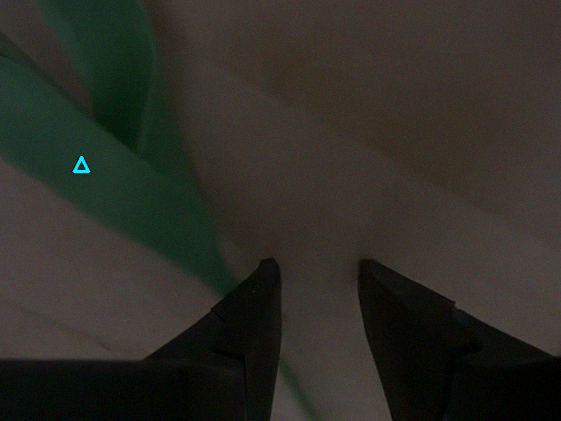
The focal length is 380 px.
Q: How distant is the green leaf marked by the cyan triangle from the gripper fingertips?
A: 7.1 centimeters
